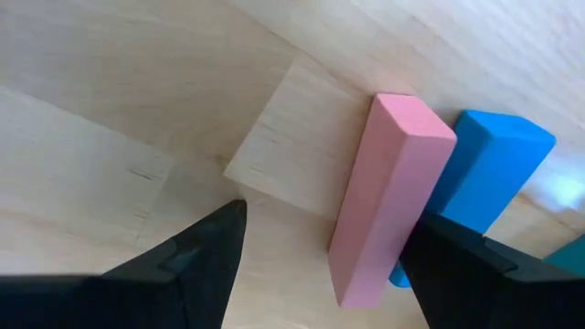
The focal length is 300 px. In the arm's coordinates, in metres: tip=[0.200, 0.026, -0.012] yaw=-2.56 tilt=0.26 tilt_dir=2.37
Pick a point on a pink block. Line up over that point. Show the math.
Pink block: pixel (388, 196)
Spot straight below the gripper: (319, 209)
Error right in the picture ≈ 0.015 m
Error up in the picture ≈ 0.024 m
Picture right, in the arm's axes = (cos(yaw), sin(yaw)) = (cos(-2.56), sin(-2.56)) = (-0.836, -0.549)
Picture up, in the arm's axes = (-sin(yaw), cos(yaw)) = (0.549, -0.836)
Move = error right × picture right + error up × picture up = 0.015 × (-0.836, -0.549) + 0.024 × (0.549, -0.836) = (0.001, -0.028) m
Target = tip + move = (0.200, 0.026) + (0.001, -0.028) = (0.201, -0.002) m
Distance to move = √(0.001² + (-0.028)²) = 0.028 m
Already lined up (within 0.02 m)? 0.028 ≥ 0.02, so no
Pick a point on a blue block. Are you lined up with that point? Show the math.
Blue block: pixel (484, 174)
Spot straight below the gripper: (319, 209)
Error right in the picture ≈ 0.049 m
Error up in the picture ≈ 0.023 m
Picture right, in the arm's axes = (cos(yaw), sin(yaw)) = (cos(-2.56), sin(-2.56)) = (-0.836, -0.549)
Picture up, in the arm's axes = (-sin(yaw), cos(yaw)) = (0.549, -0.836)
Move = error right × picture right + error up × picture up = 0.049 × (-0.836, -0.549) + 0.023 × (0.549, -0.836) = (-0.028, -0.046) m
Target = tip + move = (0.200, 0.026) + (-0.028, -0.046) = (0.172, -0.020) m
Distance to move = √((-0.028)² + (-0.046)²) = 0.054 m
Lined up (within 0.02 m)? 0.054 ≥ 0.02, so no
